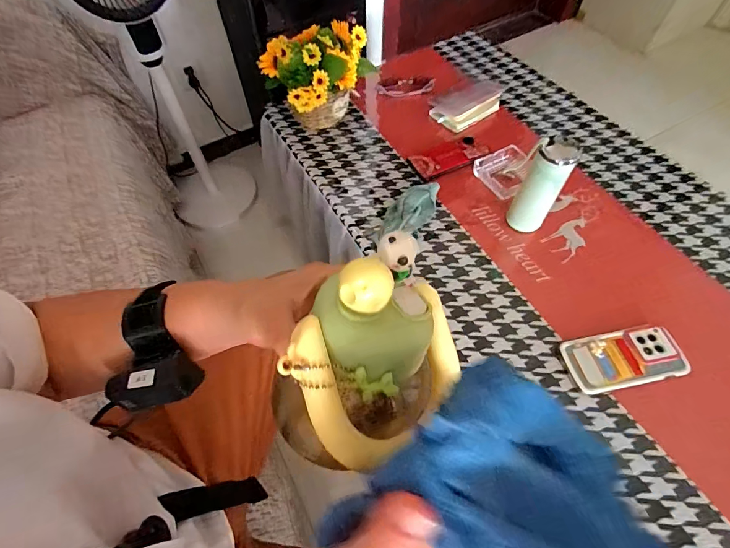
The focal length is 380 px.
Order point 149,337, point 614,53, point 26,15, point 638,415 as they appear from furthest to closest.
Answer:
1. point 614,53
2. point 26,15
3. point 638,415
4. point 149,337

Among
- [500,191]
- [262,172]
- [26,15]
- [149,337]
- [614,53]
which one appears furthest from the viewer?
[614,53]

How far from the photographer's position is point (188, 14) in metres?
1.165

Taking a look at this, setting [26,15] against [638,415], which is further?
[26,15]

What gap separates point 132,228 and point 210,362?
1.433ft

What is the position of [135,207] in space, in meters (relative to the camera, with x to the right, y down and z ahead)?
(-0.508, -0.146, 0.812)

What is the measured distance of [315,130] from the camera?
866mm

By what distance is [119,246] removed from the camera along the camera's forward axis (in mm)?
712

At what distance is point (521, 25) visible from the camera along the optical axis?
1.882 m

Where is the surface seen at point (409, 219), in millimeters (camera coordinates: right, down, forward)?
(81, -100, 708)

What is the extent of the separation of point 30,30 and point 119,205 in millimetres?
489

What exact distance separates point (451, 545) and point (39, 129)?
3.922 feet

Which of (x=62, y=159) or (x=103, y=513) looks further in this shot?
(x=62, y=159)

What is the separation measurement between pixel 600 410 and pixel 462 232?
349 mm

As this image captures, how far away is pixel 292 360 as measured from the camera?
0.677ft

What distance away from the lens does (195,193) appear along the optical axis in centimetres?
130.8

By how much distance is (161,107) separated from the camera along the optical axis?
1.103 meters

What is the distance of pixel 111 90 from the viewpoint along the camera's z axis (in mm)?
1018

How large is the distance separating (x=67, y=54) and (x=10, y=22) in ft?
0.368

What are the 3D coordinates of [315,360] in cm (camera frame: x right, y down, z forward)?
(-2.8, 4.8, 20.7)

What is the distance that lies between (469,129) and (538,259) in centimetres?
35.8

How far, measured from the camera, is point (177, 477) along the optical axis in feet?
1.260

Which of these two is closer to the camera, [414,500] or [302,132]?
[414,500]
